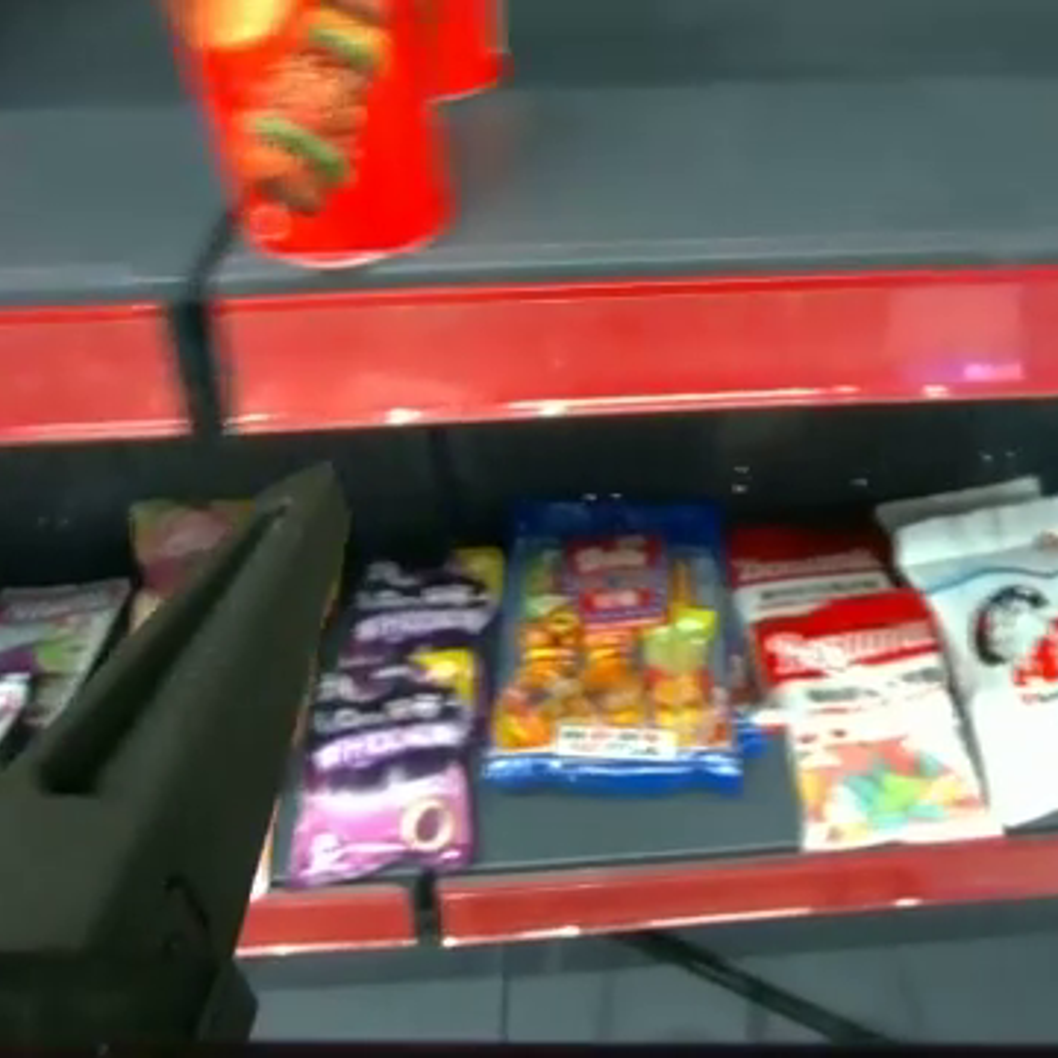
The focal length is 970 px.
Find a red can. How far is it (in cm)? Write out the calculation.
Pixel: (312, 63)
Endpoints: (217, 139), (429, 111)
Size in the image = √((429 - 217)² + (139 - 111)²) = 214 px
True size ≈ 6.0 cm
Depth = focal length × true size / size in the image = 970 × 6.0 / 214 = 27.2 cm
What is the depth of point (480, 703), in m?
0.647
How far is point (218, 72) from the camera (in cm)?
25.6
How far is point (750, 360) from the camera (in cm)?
29.5
